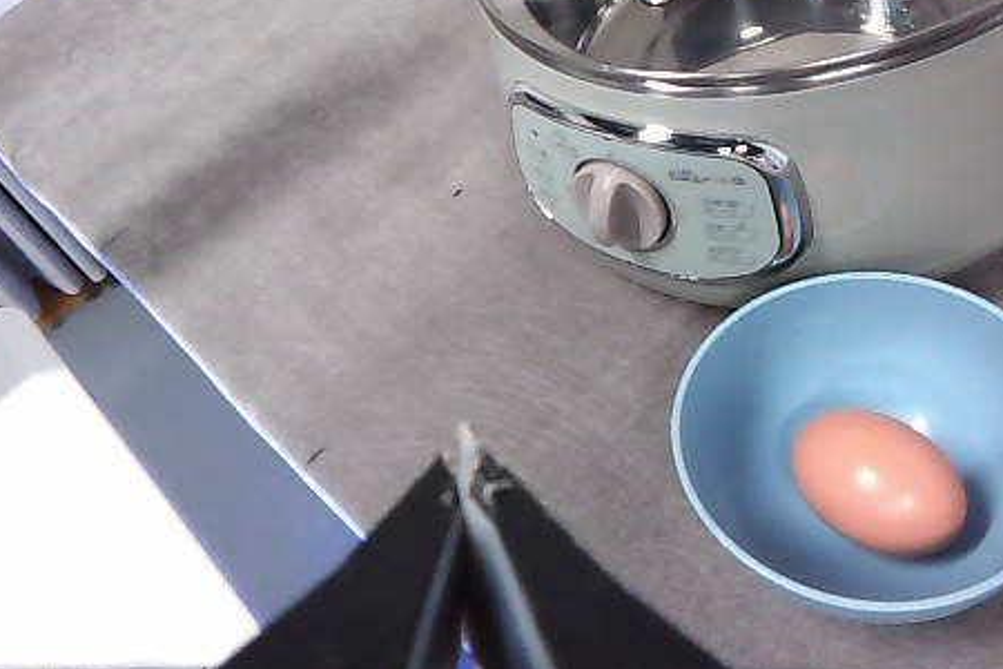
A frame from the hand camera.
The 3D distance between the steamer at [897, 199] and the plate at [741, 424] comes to 9.6 centimetres.
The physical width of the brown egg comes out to 4.2 centimetres.
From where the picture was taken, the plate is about 36.8 centimetres away.
